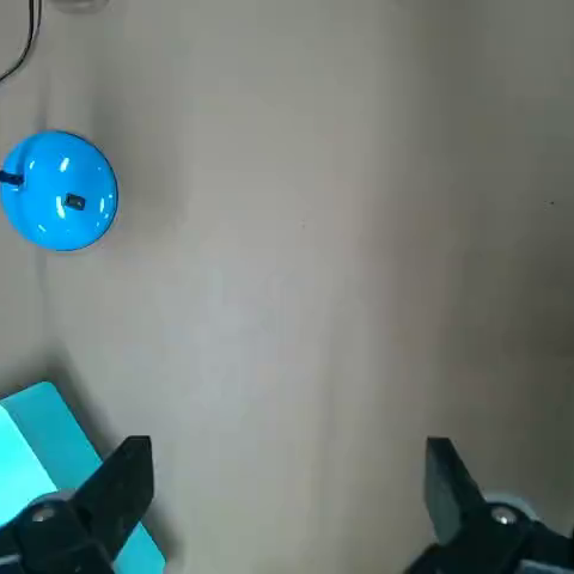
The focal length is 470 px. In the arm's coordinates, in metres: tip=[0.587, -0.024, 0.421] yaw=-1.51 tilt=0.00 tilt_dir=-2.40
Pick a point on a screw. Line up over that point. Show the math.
Screw: pixel (501, 514)
Going straight down, the gripper lands at: (315, 290)
Offset right in the picture ~ 0.048 m
Offset up in the picture ~ 0.012 m (as if seen from straight overhead; perspective puts the point's pixel below the landing spot)
Picture right, in the arm's axes = (cos(yaw), sin(yaw)) = (cos(-1.51), sin(-1.51)) = (0.061, -0.998)
Picture up, in the arm's axes = (-sin(yaw), cos(yaw)) = (0.998, 0.061)
Move = offset right * picture right + offset up * picture up = 0.048 * (0.061, -0.998) + 0.012 * (0.998, 0.061) = (0.015, -0.047) m
New position = tip + move = (0.587, -0.024) + (0.015, -0.047) = (0.602, -0.071) m
Distance to move = sqrt(0.015**2 + (-0.047)**2) = 0.049 m
Lined up to begin with (within 0.02 m)? 0.049 >= 0.02, so no
